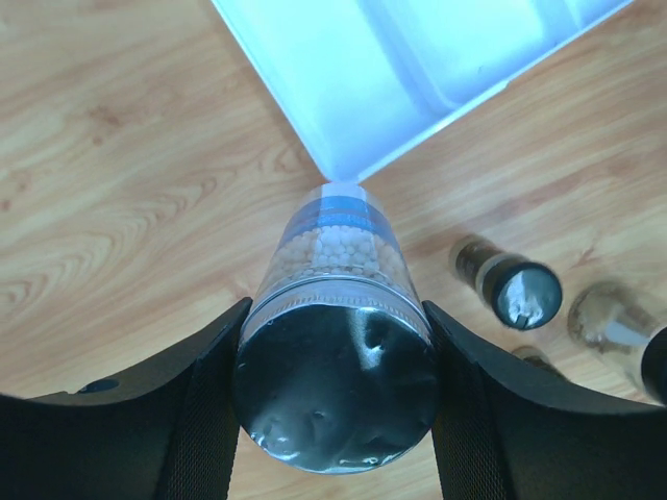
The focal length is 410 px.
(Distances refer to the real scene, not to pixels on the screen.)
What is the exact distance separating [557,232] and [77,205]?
15.39 inches

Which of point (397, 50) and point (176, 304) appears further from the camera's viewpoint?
point (176, 304)

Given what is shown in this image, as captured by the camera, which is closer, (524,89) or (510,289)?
(510,289)

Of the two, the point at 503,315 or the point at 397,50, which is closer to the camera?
the point at 503,315

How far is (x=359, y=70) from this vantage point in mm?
303

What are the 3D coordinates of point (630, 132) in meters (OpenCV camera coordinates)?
(0.225, -0.093, 0.312)

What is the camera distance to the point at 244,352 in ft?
0.33

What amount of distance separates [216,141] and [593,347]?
33.9 cm

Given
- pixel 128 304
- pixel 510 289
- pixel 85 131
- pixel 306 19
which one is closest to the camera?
pixel 510 289

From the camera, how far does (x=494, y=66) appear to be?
29.9 cm

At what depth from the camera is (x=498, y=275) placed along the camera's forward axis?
0.775ft

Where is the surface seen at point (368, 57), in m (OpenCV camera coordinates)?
(0.021, -0.146, 0.301)

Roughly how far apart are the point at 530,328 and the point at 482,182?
0.432 feet

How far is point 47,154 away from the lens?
32.1 centimetres

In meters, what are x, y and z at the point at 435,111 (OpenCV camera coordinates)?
(0.071, -0.106, 0.303)

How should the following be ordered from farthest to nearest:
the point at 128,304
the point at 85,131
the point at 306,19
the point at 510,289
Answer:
the point at 128,304, the point at 85,131, the point at 306,19, the point at 510,289

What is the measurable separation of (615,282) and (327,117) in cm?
27.2

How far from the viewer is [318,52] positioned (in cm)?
30.1

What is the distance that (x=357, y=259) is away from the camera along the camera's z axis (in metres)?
0.12

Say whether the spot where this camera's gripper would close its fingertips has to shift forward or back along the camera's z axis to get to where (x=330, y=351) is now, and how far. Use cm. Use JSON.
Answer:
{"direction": "back", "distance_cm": 4.9}

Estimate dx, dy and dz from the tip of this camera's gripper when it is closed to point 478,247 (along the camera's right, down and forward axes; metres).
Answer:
(0.102, -0.025, 0.147)

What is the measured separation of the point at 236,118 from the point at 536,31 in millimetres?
232

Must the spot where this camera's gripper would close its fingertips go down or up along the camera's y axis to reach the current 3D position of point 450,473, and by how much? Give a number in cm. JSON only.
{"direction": "down", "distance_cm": 3.3}

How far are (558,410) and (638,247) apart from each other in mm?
354

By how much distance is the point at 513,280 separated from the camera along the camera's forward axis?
0.748ft

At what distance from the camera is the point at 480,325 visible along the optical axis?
344mm

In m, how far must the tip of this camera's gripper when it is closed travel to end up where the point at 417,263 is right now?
0.20
